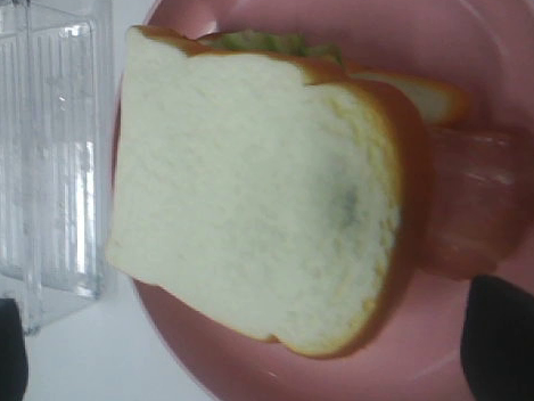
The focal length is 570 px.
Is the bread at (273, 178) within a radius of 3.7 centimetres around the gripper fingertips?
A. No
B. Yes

A. No

